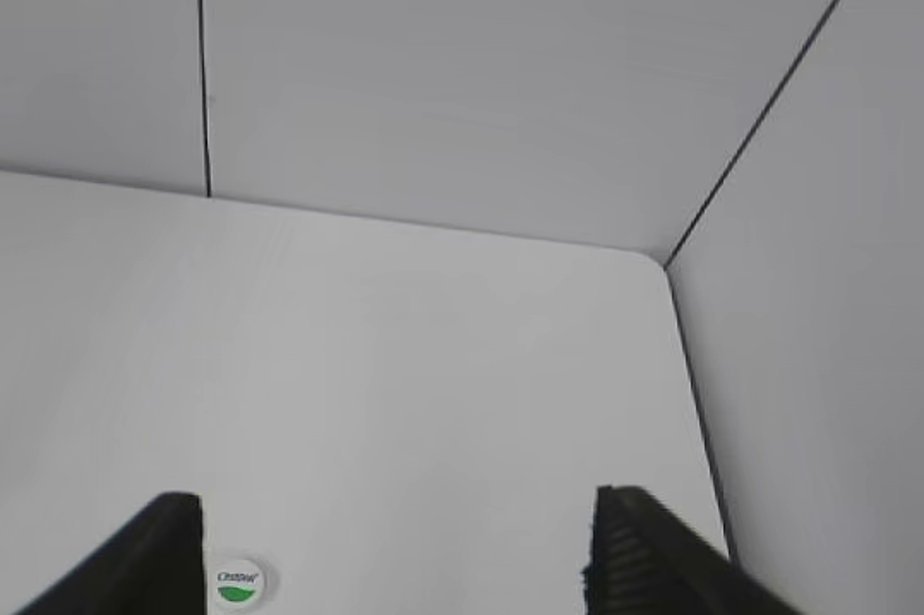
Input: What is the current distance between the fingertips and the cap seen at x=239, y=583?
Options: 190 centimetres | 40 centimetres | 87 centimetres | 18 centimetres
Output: 40 centimetres
